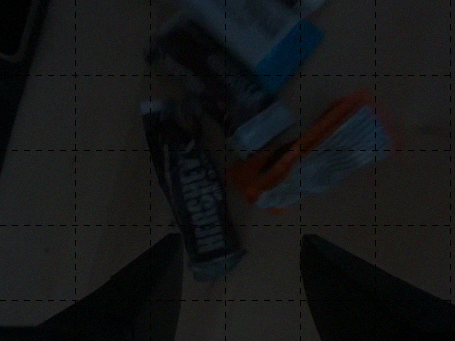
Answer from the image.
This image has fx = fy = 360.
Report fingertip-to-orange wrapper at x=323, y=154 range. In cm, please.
5.1
